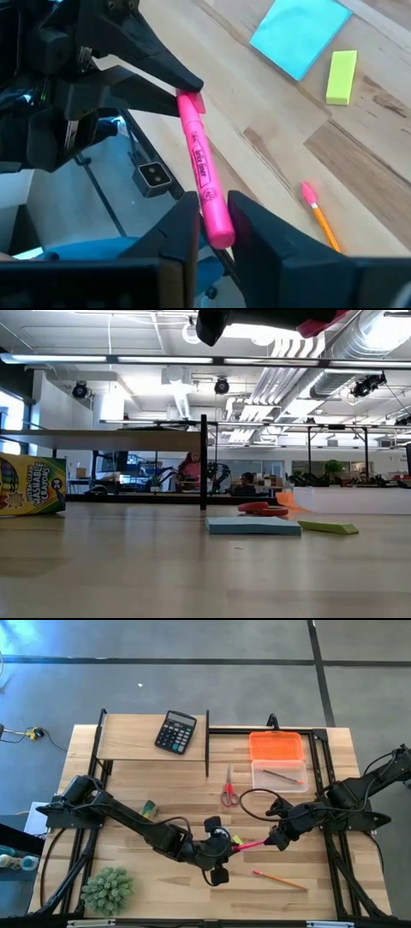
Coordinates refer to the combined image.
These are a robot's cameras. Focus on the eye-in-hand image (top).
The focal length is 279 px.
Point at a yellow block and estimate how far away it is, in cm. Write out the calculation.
Pixel: (341, 75)
Opposite edges: (336, 105), (345, 50)
Size in the image = sqrt((345 - 336)**2 + (105 - 50)**2) = 56 px
Real size ~ 5.1 cm
Distance = focal length * real size / size in the image = 279 * 5.1 / 56 = 25.4 cm
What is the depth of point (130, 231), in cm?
210.2
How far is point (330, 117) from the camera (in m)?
0.28
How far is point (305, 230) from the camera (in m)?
0.31
